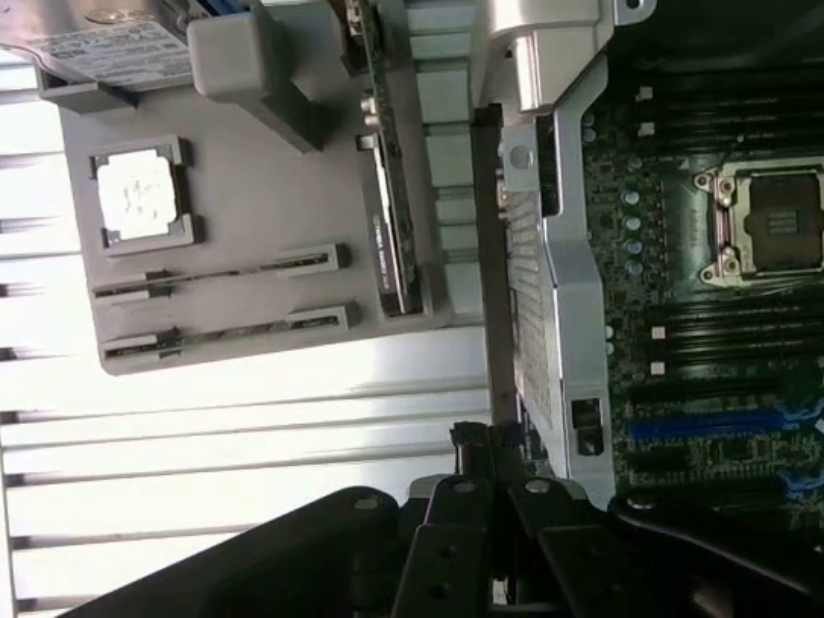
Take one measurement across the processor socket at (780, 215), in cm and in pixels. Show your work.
True size ≈ 7.3 cm
Edge pixels: (777, 160), (785, 283)
Size in the image = √((785 - 777)² + (283 - 160)²) = 123 px
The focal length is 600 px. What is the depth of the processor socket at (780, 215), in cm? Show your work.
Distance from the camera = focal length · true size / size in the image = 600 · 7.3 / 123 = 35.6 cm
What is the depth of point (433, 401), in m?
0.37
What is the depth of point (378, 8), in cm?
32.6
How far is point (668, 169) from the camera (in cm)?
35.4
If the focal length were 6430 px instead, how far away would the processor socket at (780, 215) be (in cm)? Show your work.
Distance from the camera = focal length · true size / size in the image = 6430 · 7.3 / 123 = 381.6 cm
